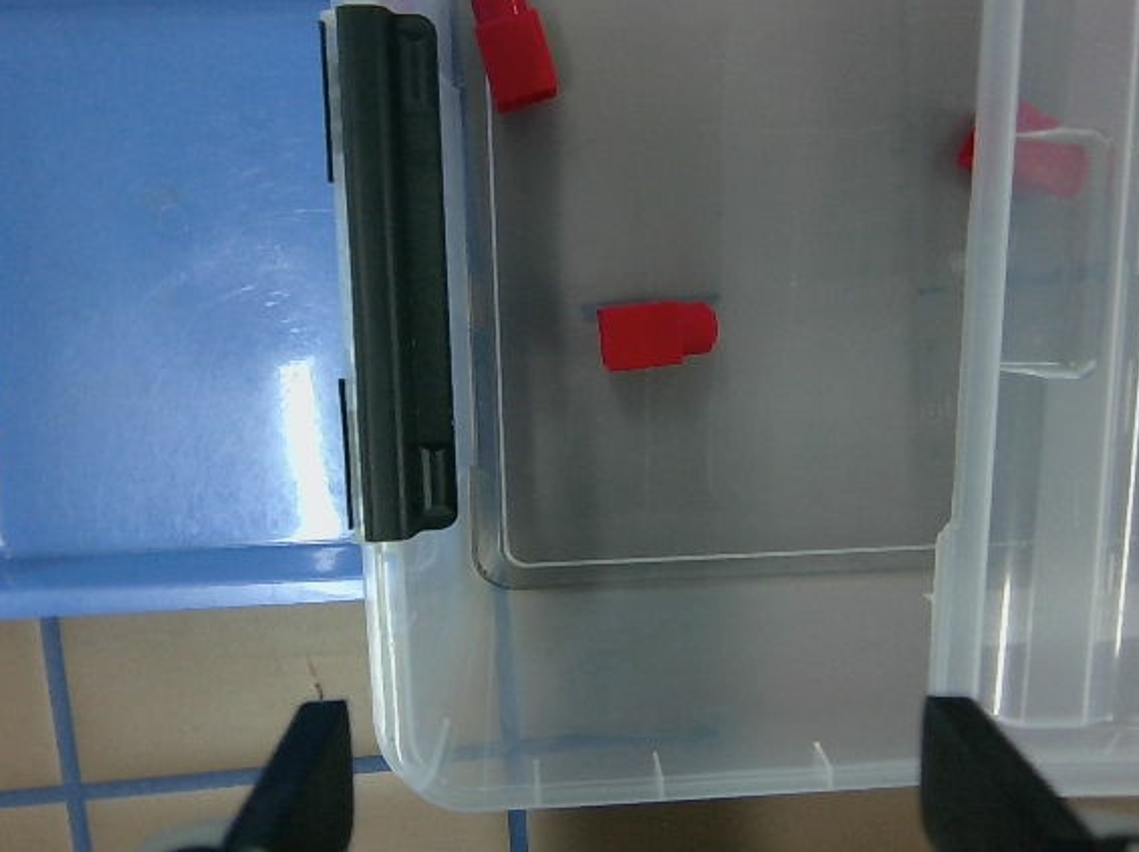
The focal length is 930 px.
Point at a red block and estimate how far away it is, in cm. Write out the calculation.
Pixel: (517, 61)
Endpoints: (479, 51), (544, 33)
Size in pixels = sqrt((544 - 479)^2 + (51 - 33)^2) = 67 px
Physical size ≈ 3.1 cm
Depth = focal length * physical size / size in pixels = 930 * 3.1 / 67 = 43.0 cm
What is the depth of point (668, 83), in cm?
47.7
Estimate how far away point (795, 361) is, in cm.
49.7
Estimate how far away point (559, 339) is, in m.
0.489
